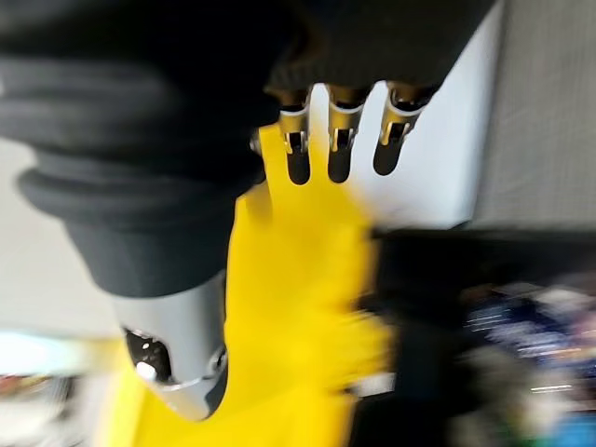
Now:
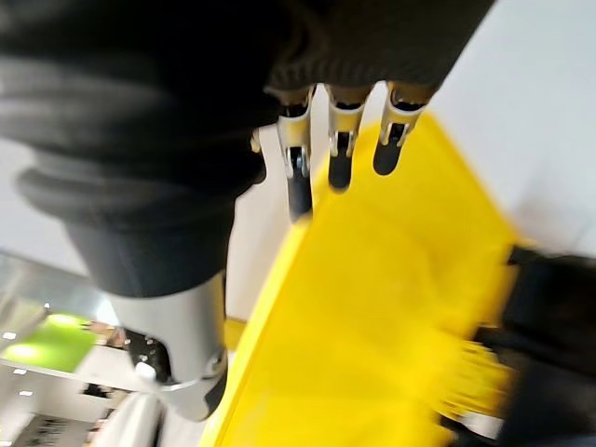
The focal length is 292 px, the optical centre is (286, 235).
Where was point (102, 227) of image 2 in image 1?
on the gripper
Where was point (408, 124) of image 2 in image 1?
on the gripper
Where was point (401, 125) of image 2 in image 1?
on the gripper
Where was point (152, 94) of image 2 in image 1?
on the gripper
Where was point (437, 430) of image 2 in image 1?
[325, 399]
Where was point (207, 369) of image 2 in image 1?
on the gripper
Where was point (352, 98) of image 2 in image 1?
on the gripper
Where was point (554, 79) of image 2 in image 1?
hidden
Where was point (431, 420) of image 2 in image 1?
[319, 391]
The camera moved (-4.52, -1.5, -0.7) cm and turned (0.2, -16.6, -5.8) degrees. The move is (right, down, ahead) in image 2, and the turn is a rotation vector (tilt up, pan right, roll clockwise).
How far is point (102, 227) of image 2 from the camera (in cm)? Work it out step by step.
In image 1: it moves with the camera, so can't triangulate
Depth ≈ 5.1 cm
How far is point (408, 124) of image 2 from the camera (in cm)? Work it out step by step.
In image 1: it moves with the camera, so can't triangulate
Depth ≈ 11.9 cm
